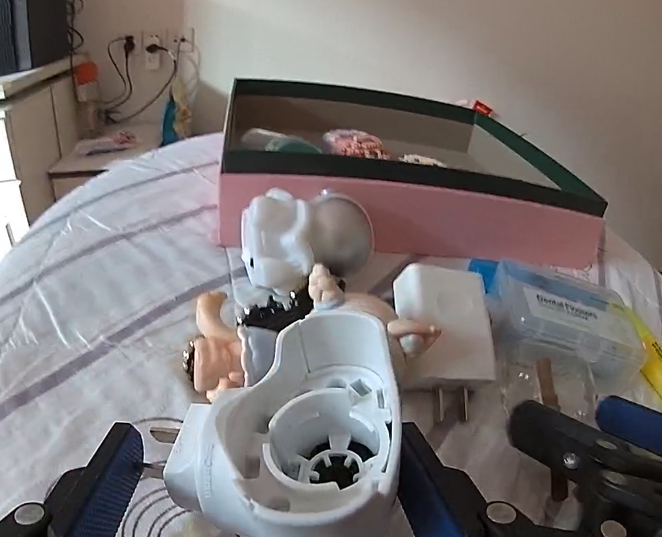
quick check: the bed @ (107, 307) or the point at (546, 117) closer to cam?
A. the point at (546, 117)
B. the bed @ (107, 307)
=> B
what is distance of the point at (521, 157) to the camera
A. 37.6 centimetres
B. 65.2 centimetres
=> A
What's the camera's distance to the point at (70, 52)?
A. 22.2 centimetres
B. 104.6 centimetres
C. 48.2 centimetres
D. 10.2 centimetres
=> B
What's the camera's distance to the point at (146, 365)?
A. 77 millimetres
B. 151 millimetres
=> B
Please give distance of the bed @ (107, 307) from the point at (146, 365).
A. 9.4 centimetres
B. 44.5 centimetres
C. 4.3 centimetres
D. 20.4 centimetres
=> C
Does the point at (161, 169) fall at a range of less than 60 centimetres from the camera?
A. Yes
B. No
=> A
